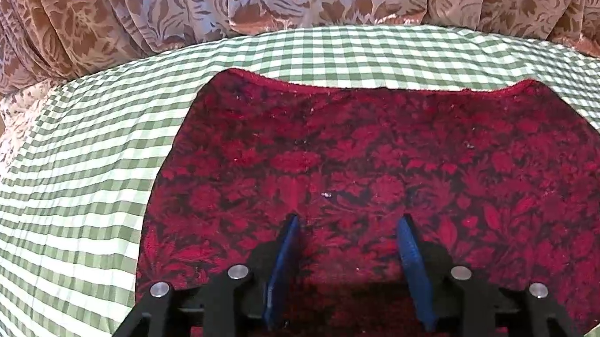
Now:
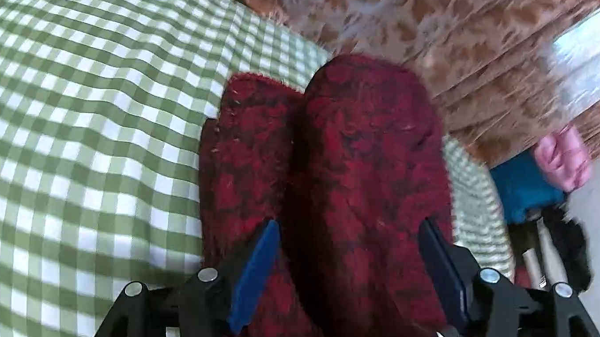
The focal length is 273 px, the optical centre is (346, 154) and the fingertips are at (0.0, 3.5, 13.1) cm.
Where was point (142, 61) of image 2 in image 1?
[134, 139]
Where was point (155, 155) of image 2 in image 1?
[139, 203]
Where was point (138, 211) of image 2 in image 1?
[128, 248]
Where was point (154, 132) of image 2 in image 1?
[139, 186]
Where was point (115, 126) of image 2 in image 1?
[114, 193]
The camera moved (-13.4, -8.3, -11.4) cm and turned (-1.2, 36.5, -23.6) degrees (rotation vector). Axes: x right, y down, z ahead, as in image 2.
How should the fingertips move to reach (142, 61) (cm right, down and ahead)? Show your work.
Match in image 1: (134, 139)
Lens distortion: too large to triangulate
Depth by eye ≈ 18.8 cm
Right of the camera ≈ -18.8 cm
Down from the camera ≈ -8.7 cm
From the fingertips = (right, down, depth) - fingertips = (-18.8, -8.7, 18.8) - (0.0, 3.5, 13.1) = (-18.8, -12.2, 5.7) cm
Between the fingers? no
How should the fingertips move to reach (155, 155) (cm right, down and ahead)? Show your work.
Match in image 1: (139, 203)
Lens distortion: too large to triangulate
Depth by eye ≈ 16.9 cm
Right of the camera ≈ -14.4 cm
Down from the camera ≈ 0.0 cm
From the fingertips = (right, down, depth) - fingertips = (-14.4, 0.0, 16.9) - (0.0, 3.5, 13.1) = (-14.4, -3.5, 3.8) cm
Between the fingers? no
